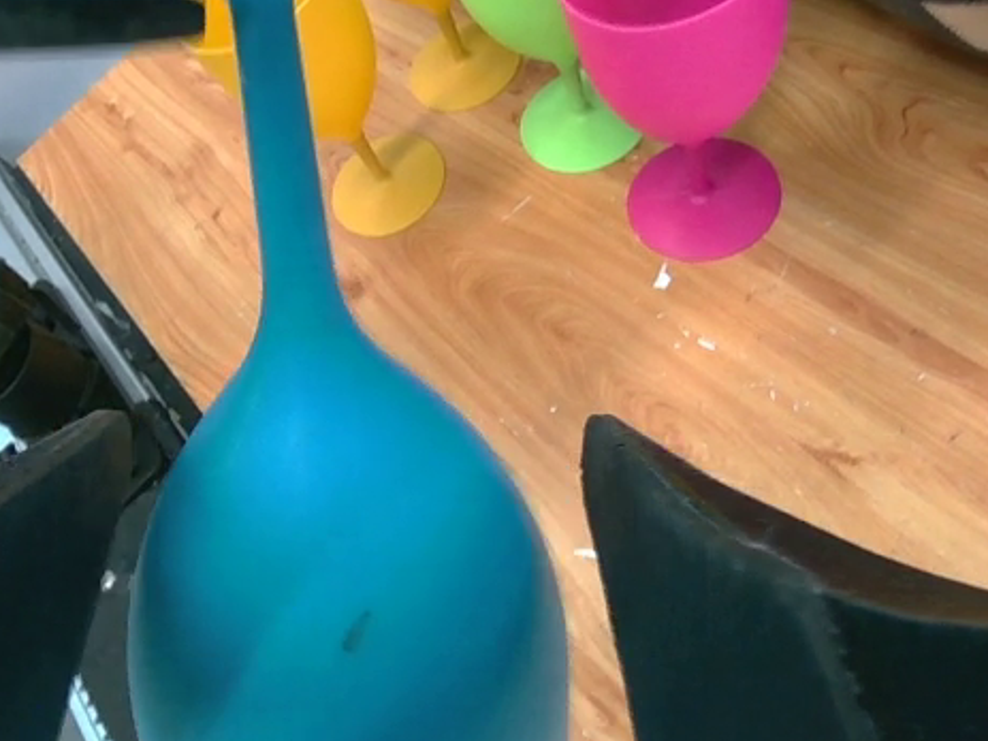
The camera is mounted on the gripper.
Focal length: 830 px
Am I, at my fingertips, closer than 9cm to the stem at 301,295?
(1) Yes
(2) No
(1)
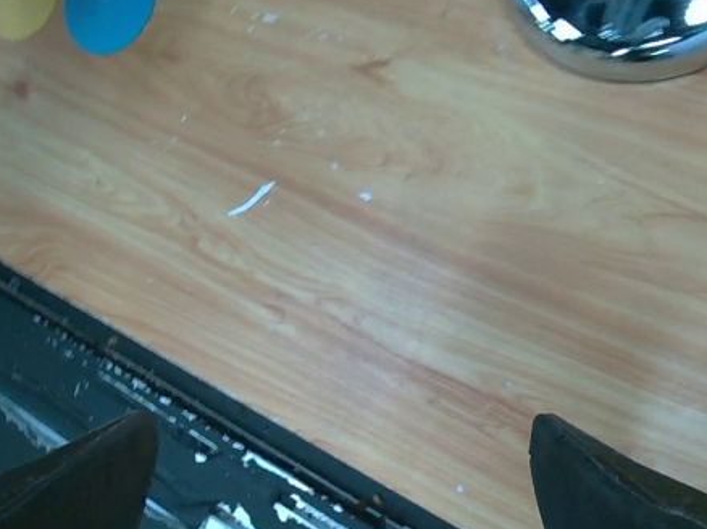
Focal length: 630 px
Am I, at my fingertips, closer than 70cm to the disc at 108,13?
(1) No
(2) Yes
(2)
